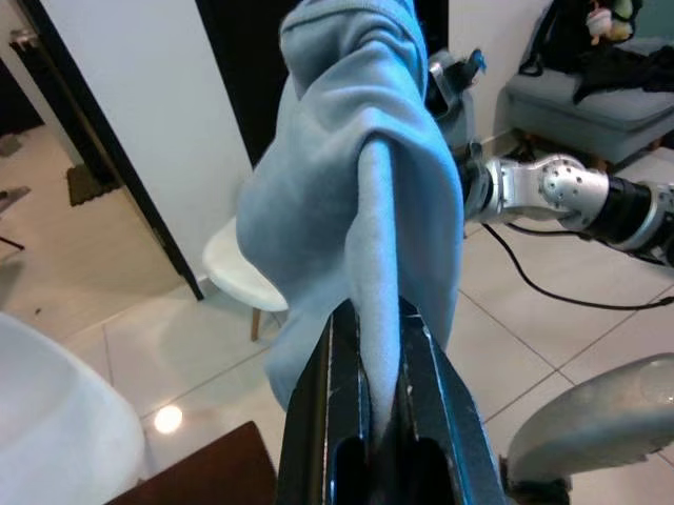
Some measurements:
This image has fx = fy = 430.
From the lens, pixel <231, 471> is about 42 cm away.
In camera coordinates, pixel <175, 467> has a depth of 43 cm.
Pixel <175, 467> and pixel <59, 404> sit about 55 cm from each other.
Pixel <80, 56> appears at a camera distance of 94 cm.
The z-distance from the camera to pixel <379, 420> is 7 cm.
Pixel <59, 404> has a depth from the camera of 82 cm.
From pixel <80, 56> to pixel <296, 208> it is 107 cm.
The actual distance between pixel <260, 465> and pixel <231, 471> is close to 3 cm.
